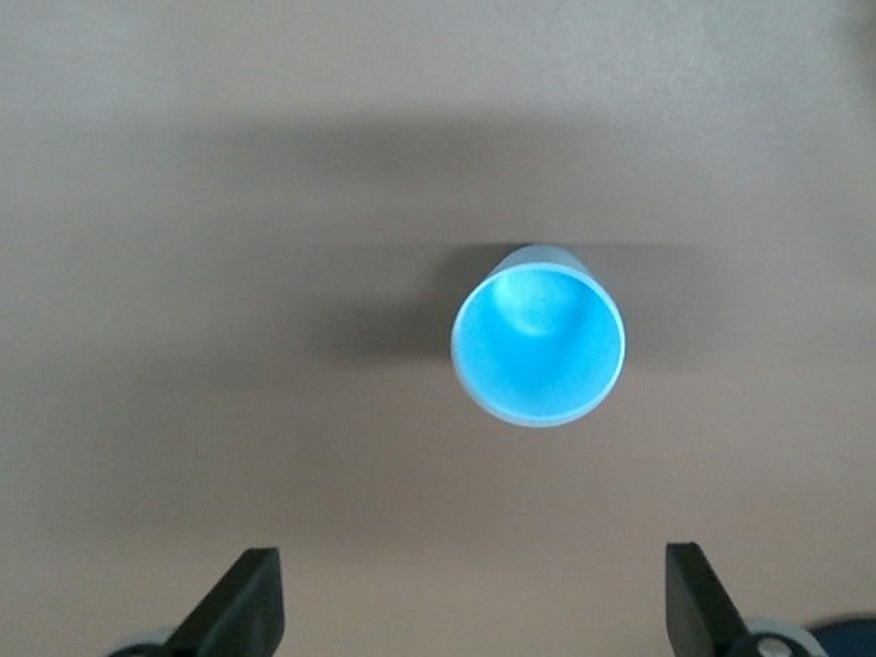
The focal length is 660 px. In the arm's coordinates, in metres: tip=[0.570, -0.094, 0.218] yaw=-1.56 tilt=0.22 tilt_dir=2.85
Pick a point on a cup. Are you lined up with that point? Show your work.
Cup: at (539, 342)
Going straight down, the gripper lands at: (520, 300)
Error right in the picture: about 0.011 m
Error up in the picture: about -0.022 m
Picture right, in the arm's axes = (cos(yaw), sin(yaw)) = (cos(-1.56), sin(-1.56)) = (0.011, -1.000)
Picture up, in the arm's axes = (-sin(yaw), cos(yaw)) = (1.000, 0.011)
Move = error right * picture right + error up * picture up = 0.011 * (0.011, -1.000) + (-0.022) * (1.000, 0.011) = (-0.022, -0.011) m
New position = tip + move = (0.570, -0.094) + (-0.022, -0.011) = (0.548, -0.105) m
Distance to move = sqrt((-0.022)^2 + (-0.011)^2) = 0.025 m
Lined up (within 0.02 m)? 0.025 >= 0.02, so no
